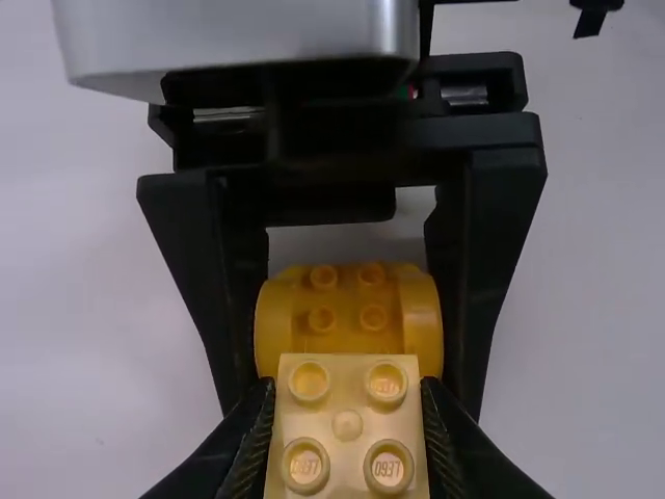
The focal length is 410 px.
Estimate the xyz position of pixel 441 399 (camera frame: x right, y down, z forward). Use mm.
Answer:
(19, 28, 79)

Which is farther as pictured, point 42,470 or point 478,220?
point 42,470

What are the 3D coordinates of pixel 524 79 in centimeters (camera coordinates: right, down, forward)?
(4.8, -4.6, 10.6)

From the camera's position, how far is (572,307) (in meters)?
0.15

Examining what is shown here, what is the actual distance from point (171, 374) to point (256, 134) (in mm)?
95

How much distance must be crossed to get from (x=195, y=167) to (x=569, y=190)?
0.539 ft

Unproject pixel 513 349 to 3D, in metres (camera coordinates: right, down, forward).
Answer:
(0.061, 0.034, 0.143)

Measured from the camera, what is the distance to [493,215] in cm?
10.0

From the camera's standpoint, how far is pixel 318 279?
11.8 centimetres

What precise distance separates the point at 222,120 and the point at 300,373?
0.233 ft

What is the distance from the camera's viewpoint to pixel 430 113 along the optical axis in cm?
10.1

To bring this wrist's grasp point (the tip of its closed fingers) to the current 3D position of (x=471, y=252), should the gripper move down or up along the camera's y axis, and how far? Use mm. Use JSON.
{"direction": "up", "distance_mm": 35}

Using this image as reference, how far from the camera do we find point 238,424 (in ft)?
0.23

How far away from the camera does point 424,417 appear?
8.1 centimetres

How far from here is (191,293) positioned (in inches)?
4.17

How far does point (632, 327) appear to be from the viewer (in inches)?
5.65

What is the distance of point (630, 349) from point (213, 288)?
13.9 cm

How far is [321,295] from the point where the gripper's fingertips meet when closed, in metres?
0.03

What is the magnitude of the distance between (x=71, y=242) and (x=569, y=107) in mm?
270

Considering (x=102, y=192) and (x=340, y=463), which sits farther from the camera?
(x=102, y=192)

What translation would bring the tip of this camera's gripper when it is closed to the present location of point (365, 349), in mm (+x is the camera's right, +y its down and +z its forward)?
(6, -9, 11)

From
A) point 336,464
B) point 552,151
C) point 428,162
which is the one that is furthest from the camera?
point 552,151

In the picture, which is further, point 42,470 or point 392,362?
point 42,470

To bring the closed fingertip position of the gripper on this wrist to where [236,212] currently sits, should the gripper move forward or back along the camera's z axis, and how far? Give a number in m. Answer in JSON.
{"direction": "forward", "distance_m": 0.021}

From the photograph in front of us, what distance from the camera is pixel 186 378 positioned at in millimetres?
147

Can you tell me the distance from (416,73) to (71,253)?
0.582ft

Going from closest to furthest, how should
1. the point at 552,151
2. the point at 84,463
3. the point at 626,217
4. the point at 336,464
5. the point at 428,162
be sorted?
the point at 336,464, the point at 428,162, the point at 84,463, the point at 626,217, the point at 552,151
